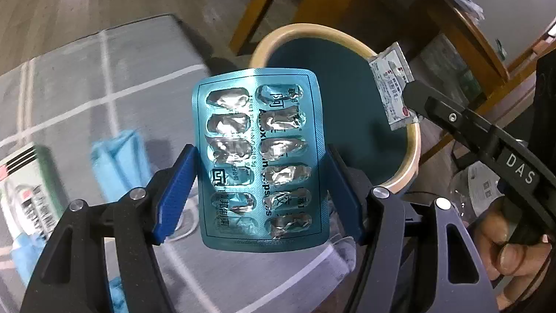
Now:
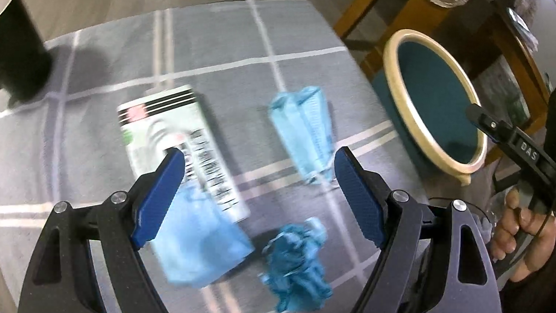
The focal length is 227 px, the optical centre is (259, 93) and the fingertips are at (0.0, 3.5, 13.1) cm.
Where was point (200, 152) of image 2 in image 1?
[41, 206]
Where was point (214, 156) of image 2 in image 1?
[50, 210]
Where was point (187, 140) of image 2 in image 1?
[32, 196]
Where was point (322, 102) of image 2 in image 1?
[137, 147]
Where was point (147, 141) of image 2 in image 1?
[9, 197]
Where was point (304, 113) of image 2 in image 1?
[118, 163]
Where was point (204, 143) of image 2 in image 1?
[42, 198]
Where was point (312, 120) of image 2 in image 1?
[127, 170]
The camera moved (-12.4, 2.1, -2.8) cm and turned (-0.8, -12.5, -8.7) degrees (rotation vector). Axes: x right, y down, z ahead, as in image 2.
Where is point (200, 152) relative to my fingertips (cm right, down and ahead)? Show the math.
In image 1: (41, 206)
Lens distortion: too large to triangulate
Depth ≈ 17.0 cm
Right of the camera ≈ -4.7 cm
Down from the camera ≈ 4.6 cm
From the fingertips = (right, down, depth) - fingertips = (-4.7, 4.6, 17.0) - (0.0, 3.5, 13.1) = (-4.7, 1.1, 3.9) cm
Between the fingers? no
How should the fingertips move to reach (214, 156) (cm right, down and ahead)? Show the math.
In image 1: (50, 210)
Lens distortion: too large to triangulate
Depth ≈ 17.1 cm
Right of the camera ≈ -3.6 cm
Down from the camera ≈ 4.9 cm
From the fingertips = (right, down, depth) - fingertips = (-3.6, 4.9, 17.1) - (0.0, 3.5, 13.1) = (-3.6, 1.4, 4.0) cm
Between the fingers? no
